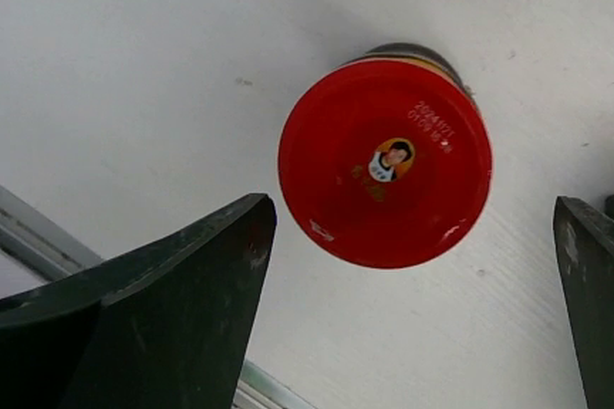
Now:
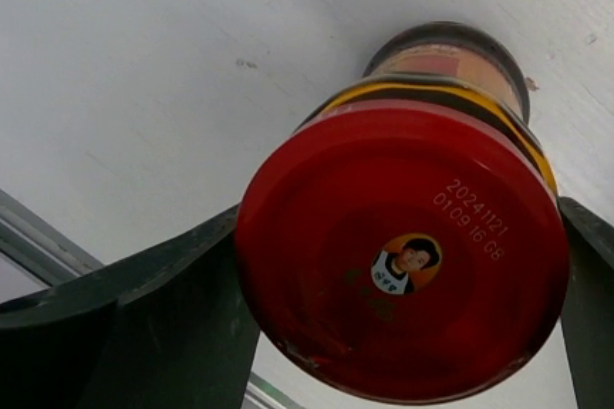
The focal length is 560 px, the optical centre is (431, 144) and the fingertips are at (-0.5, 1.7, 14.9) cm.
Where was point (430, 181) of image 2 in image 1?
[405, 102]
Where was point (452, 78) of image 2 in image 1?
[414, 55]
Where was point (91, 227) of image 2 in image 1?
[98, 223]
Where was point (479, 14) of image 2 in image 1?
[428, 38]
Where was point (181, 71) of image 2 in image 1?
[188, 90]
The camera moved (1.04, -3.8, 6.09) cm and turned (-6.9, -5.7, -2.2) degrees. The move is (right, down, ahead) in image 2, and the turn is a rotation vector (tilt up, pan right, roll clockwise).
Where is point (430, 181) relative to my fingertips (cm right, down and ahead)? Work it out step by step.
In image 1: (405, 102)
Lens distortion: small
With the camera's turn undone = (405, 102) rotated by (6.9, 5.7, 2.2) degrees = (464, 33)
Shift in y = 33 - 181 = -148 px
Pixels from centre = 33 - 144 = -111 px
Depth = (focal length * move down - pixels from centre * move ahead) / shift = (560 * (-3.8) - (-111) * 6.09) / (-148) = (-2128 - (-675.99)) / (-148) = -1452.01 / (-148) = 9.8 cm
Right of the camera = (x - centre x) * depth / focal length = (430 - 431) * 9.8 / 560 = 0.0 cm
Down from the camera = (y - centre y) * depth / focal length = (181 - 144) * 9.8 / 560 = 0.6 cm
From the fingertips = (right, down, depth) - fingertips = (0.0, 0.6, 9.8) - (-0.5, 1.7, 14.9) = (0.5, -1.1, -5.1) cm
Between the fingers? no
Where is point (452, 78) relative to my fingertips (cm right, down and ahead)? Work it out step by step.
In image 1: (414, 55)
Lens distortion: small
With the camera's turn undone = (414, 55) rotated by (6.9, 5.7, 2.2) degrees = (475, -16)
Shift in y = -16 - 78 = -94 px
Pixels from centre = -16 - 144 = -160 px
Depth = (focal length * move down - pixels from centre * move ahead) / shift = (560 * (-3.8) - (-160) * 6.09) / (-94) = (-2128 - (-974.4)) / (-94) = -1153.6 / (-94) = 12.3 cm
Right of the camera = (x - centre x) * depth / focal length = (452 - 431) * 12.3 / 560 = 0.5 cm
Down from the camera = (y - centre y) * depth / focal length = (78 - 144) * 12.3 / 560 = -1.4 cm
From the fingertips = (right, down, depth) - fingertips = (0.5, -1.4, 12.3) - (-0.5, 1.7, 14.9) = (1.0, -3.1, -2.6) cm
Between the fingers? no
